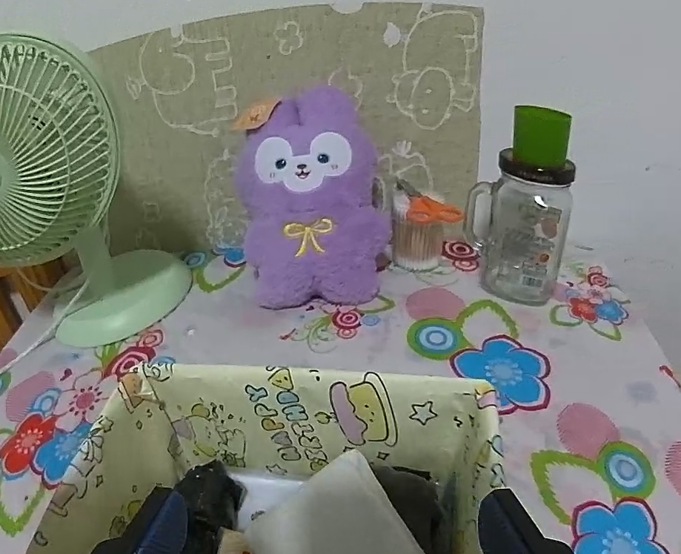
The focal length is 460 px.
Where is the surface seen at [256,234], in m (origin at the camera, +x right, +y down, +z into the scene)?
(-0.079, -0.041, 0.428)

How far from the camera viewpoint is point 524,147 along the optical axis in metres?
0.37

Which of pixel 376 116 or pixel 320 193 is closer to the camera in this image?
pixel 320 193

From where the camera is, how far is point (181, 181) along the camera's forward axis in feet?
1.72

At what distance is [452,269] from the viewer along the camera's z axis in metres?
0.49

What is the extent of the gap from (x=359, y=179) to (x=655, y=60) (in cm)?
39.6

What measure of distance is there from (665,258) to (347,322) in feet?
1.56

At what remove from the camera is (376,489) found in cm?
18.4

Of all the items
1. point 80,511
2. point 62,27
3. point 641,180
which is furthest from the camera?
point 641,180

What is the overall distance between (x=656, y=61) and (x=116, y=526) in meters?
0.67

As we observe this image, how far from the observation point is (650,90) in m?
0.42

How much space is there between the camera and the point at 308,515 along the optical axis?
181mm

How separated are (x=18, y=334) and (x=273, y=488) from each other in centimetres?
40.4

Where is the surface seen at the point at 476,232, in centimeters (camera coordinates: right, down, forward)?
(13.6, -4.8, 44.7)

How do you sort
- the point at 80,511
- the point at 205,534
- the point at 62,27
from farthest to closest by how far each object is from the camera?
the point at 62,27
the point at 205,534
the point at 80,511

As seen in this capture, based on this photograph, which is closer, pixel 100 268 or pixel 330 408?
pixel 330 408

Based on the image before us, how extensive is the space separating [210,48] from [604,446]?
0.52 m

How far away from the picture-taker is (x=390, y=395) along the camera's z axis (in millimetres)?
214

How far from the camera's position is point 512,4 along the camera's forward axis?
40.2cm

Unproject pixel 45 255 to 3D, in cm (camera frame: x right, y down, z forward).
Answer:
(-26.5, -3.3, 35.3)

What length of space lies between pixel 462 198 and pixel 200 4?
368 millimetres

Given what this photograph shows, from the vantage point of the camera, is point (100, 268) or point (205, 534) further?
point (100, 268)

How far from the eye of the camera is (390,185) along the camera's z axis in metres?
0.52
